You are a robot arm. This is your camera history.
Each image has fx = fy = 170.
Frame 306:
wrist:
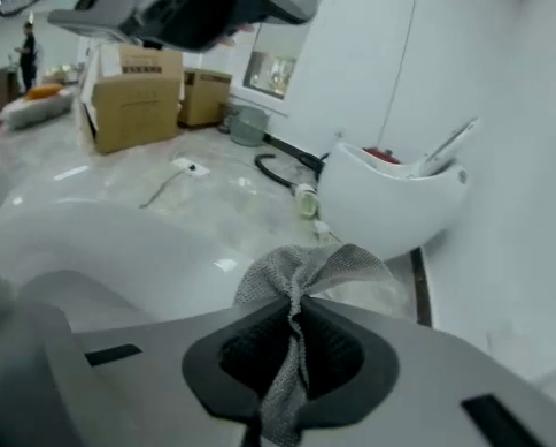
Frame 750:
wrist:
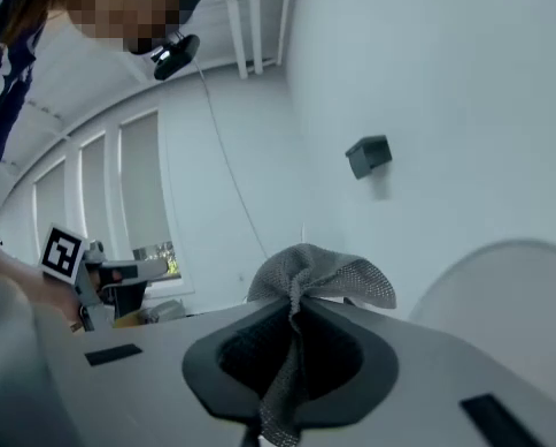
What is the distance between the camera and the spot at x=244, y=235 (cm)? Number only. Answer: 185.4
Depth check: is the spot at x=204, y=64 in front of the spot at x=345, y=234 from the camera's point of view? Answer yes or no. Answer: No.
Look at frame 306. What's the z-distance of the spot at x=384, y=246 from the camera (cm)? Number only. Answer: 74.0
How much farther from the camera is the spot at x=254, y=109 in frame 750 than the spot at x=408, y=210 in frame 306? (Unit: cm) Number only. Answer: 124.5
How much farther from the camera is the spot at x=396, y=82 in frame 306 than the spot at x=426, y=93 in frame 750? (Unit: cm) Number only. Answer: 61.0
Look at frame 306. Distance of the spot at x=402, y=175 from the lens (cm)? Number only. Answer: 82.5
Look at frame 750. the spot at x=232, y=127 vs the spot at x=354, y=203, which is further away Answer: spot at x=232, y=127
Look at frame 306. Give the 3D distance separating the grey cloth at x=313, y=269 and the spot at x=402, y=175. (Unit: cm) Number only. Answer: 102.6
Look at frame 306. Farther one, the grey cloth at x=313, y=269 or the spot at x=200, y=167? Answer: spot at x=200, y=167
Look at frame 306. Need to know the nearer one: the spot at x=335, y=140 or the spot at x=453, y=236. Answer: spot at x=453, y=236
